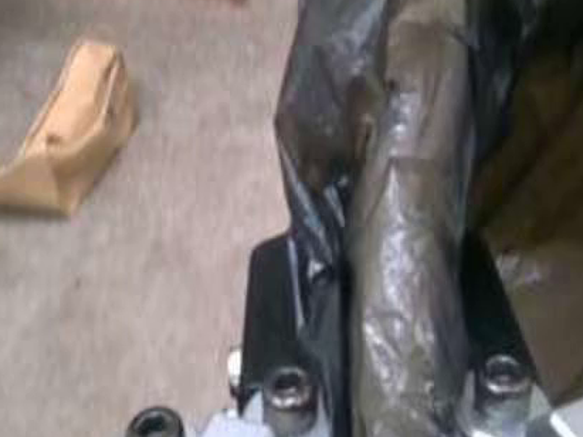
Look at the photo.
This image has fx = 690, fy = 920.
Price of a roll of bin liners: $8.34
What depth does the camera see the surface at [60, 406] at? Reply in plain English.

About 21.3 inches.

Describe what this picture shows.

A gripper with metal bolts is up close to dark, shiny plastic that looks like a bag, with a tan object lying on a beige carpet-like floor to the left.

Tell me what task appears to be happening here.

The gripper seems to be handling a dark plastic bag, perhaps to pick it up or move it.

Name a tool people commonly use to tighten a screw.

A screwdriver

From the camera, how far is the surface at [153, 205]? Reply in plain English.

27.2 inches, roughly.

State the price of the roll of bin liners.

The roll of bin liners costs $8.34.

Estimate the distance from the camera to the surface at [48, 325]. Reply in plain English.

Approximately 23.2 inches.

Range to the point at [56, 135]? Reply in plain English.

About 26.8 inches from the camera.

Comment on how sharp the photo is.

The photo is rather blurry and low in detail.

